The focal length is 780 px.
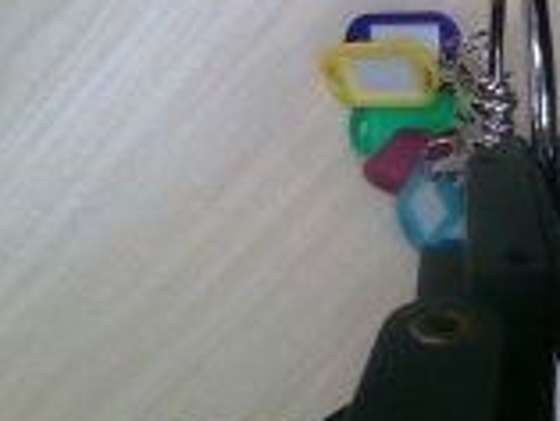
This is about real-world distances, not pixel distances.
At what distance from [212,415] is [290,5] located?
0.144 metres

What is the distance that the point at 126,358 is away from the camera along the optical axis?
286 millimetres

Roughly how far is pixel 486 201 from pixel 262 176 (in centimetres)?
17.6

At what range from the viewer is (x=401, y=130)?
0.252m

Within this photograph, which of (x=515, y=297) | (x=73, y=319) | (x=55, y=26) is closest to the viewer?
(x=515, y=297)

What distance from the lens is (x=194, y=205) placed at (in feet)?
0.890

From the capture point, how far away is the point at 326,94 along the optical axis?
10.19 inches

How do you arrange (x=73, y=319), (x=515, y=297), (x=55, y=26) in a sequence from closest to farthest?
1. (x=515, y=297)
2. (x=55, y=26)
3. (x=73, y=319)

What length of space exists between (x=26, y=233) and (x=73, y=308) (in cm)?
2.9

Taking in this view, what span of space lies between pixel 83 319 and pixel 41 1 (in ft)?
0.342

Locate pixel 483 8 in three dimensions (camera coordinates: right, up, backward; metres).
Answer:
(0.067, 0.067, -0.247)

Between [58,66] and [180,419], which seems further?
[180,419]

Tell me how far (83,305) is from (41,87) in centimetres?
7.3

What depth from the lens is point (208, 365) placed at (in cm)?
28.4

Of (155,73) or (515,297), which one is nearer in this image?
(515,297)

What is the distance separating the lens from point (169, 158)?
10.57 inches

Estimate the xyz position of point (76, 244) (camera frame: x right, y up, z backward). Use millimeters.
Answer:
(-64, -10, -278)

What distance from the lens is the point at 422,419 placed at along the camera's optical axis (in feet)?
0.199

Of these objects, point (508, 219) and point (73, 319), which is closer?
point (508, 219)

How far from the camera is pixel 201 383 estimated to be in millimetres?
286

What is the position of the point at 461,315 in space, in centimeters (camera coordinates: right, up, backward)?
(1.7, -1.0, -7.2)

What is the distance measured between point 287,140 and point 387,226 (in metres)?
0.045

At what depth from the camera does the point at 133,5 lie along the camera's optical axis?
0.258 metres
